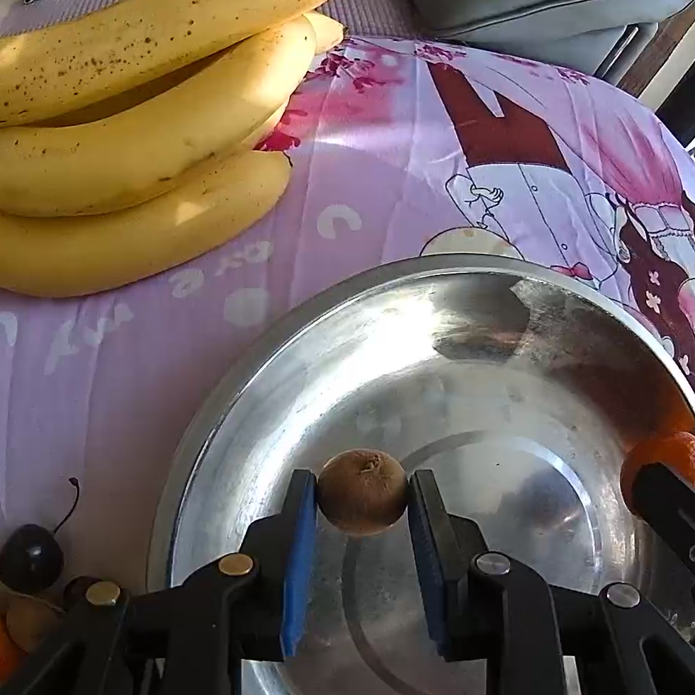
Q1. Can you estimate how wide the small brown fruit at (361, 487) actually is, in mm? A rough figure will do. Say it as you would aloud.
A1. Twenty-four millimetres

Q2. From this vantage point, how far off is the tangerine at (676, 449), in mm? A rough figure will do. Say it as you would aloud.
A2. One hundred twenty-three millimetres

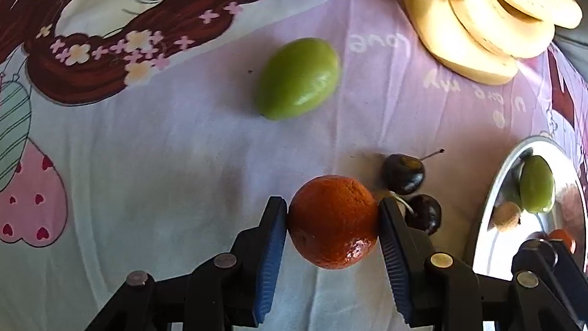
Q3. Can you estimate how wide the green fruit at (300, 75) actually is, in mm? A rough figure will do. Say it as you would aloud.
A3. Fifty millimetres

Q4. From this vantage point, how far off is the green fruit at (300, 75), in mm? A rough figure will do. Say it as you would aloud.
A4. One hundred forty-nine millimetres

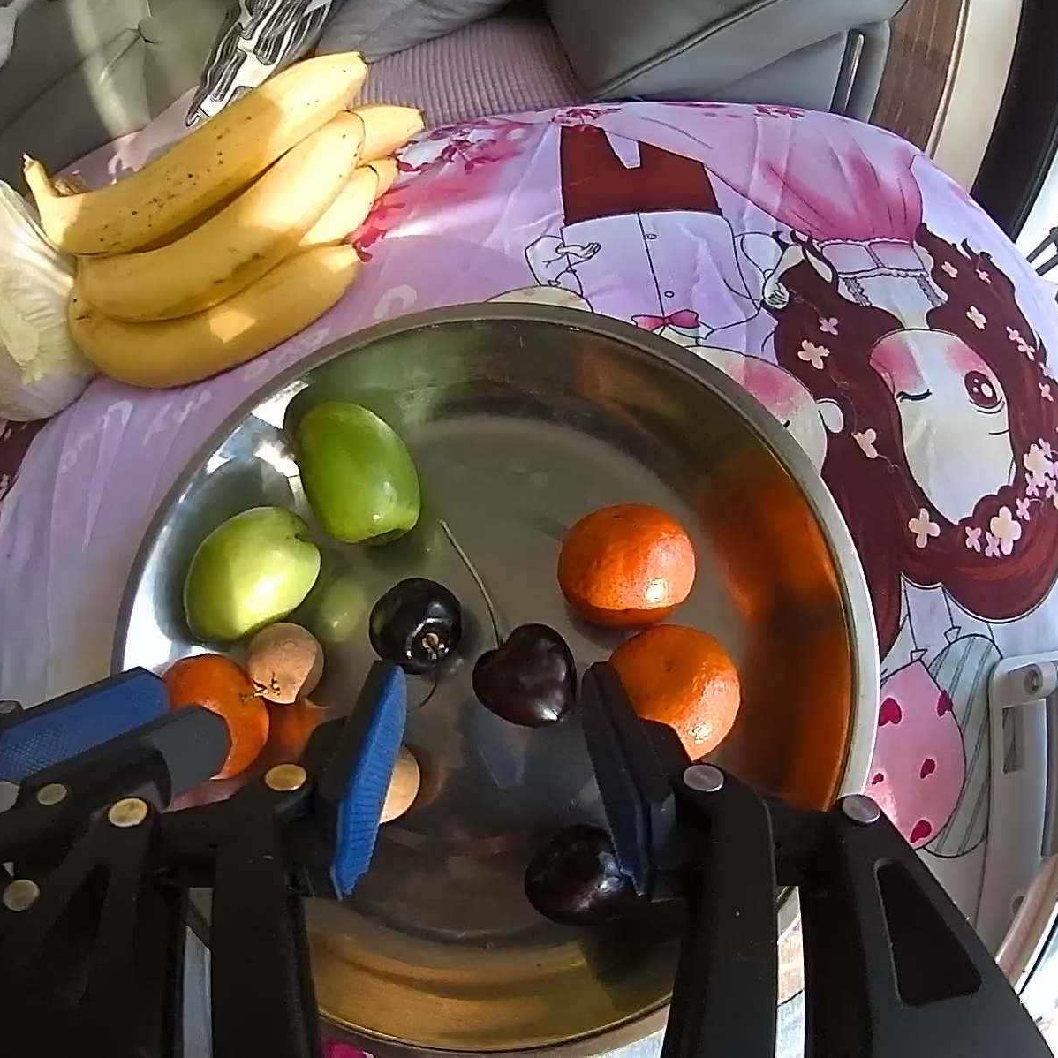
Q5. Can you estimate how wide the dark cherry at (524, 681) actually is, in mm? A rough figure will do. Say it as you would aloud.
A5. Twenty-six millimetres

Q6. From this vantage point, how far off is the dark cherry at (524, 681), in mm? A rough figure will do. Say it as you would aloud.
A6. One hundred thirty-five millimetres

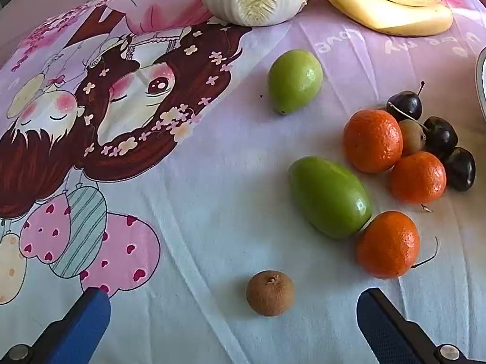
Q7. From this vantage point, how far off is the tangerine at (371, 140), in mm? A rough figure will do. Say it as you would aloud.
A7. One hundred fifty-five millimetres

